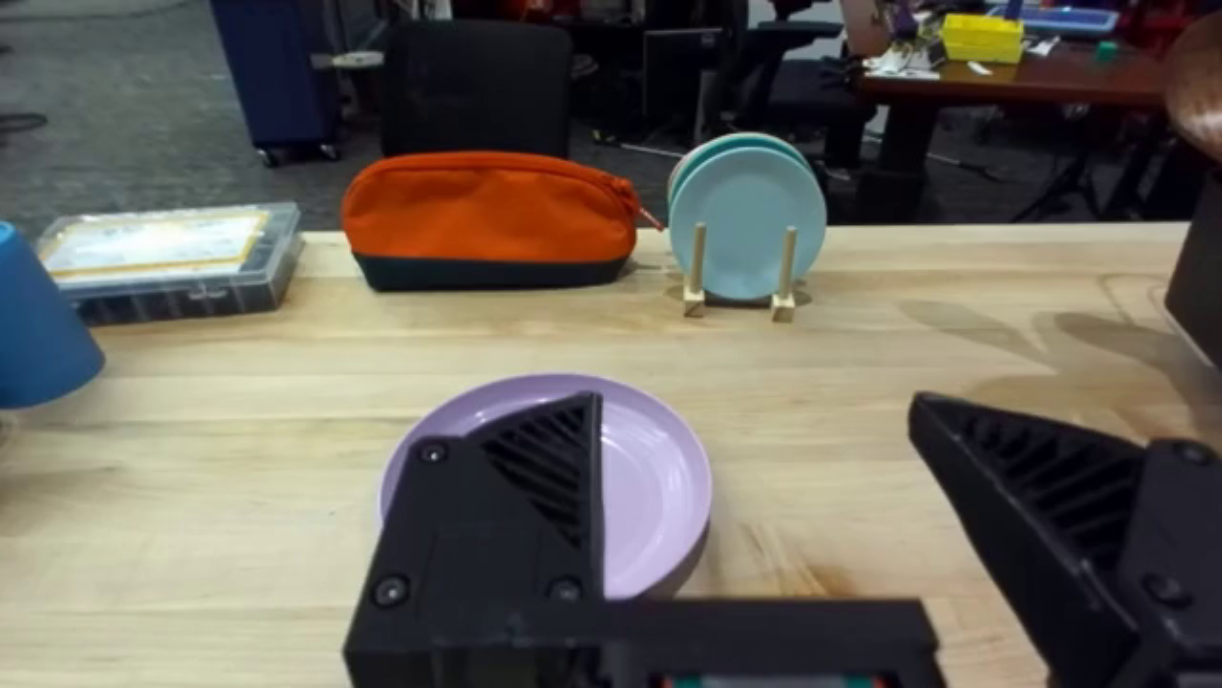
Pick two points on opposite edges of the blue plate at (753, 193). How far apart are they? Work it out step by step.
Physical size: about 11.5 cm
Edges: (680, 264), (815, 181)
Size in pixels = sqrt((815 - 680)^2 + (264 - 181)^2) = 158 px
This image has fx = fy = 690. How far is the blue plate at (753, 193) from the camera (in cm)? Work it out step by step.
Depth = focal length * physical size / size in pixels = 690 * 11.5 / 158 = 50.2 cm
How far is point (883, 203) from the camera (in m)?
1.800
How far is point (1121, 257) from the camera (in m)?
0.622
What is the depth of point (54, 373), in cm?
46.6
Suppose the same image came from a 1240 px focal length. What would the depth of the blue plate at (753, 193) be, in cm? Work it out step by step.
Depth = focal length * physical size / size in pixels = 1240 * 11.5 / 158 = 90.3 cm
